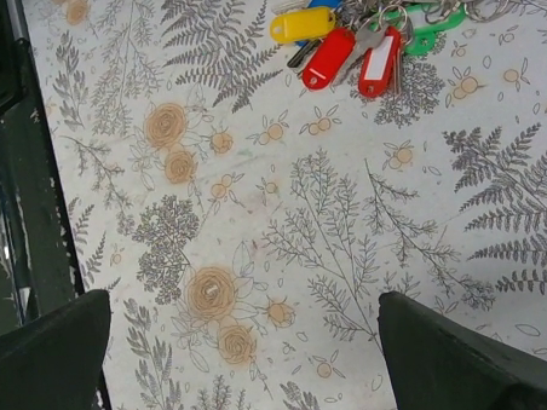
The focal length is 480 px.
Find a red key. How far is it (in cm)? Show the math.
Pixel: (335, 48)
Opposite edges: (309, 88), (348, 30)
Size in the image = √((348 − 309)² + (88 − 30)²) = 70 px
Physical size ≈ 4.9 cm
Distance = focal length × physical size / size in the image = 480 × 4.9 / 70 = 33.6 cm
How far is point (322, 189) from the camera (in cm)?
33.0
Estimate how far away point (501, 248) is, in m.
0.280
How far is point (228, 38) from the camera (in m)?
0.384
